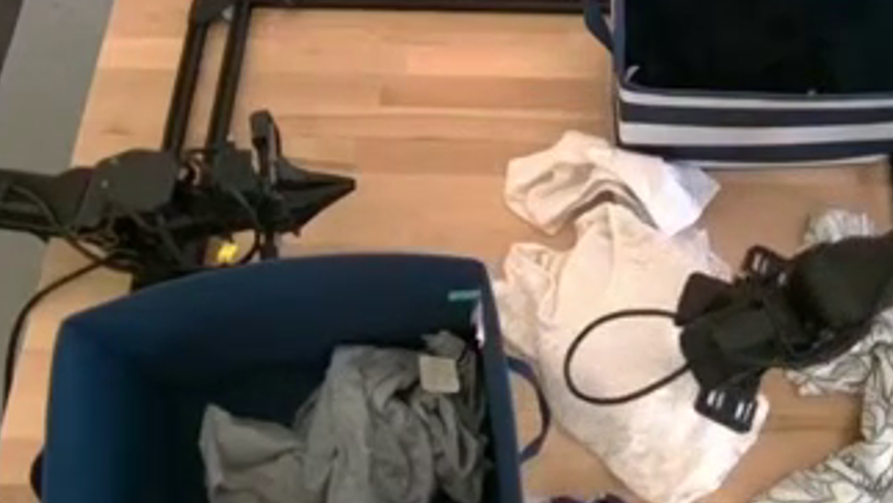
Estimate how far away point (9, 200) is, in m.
0.864
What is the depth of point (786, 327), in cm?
72.4
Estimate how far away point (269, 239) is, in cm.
86.2
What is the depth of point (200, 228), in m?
0.853
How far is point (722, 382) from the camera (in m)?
0.729
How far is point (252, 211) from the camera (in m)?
0.849
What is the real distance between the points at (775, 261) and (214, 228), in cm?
55.6
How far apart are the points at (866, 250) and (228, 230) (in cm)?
58.6
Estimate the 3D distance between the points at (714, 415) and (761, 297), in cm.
14.8
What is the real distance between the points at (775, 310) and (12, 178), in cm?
74.1
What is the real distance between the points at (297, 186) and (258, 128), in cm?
7.1
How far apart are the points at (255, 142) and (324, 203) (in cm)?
9.3
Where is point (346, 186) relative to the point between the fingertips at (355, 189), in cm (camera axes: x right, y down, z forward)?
-0.7, -0.3, -0.5
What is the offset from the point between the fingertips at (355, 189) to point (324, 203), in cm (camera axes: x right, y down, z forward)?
-2.7, 1.3, -1.6
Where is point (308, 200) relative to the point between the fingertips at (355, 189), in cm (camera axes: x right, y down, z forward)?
-4.2, 1.0, -1.9
